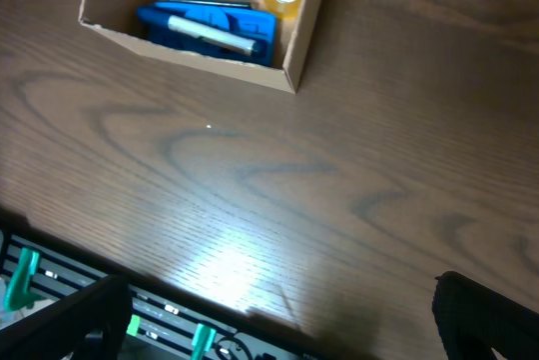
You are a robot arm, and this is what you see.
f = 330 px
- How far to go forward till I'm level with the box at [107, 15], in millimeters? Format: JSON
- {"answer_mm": 268}
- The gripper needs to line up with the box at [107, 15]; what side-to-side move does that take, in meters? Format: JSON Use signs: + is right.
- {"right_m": -0.165}
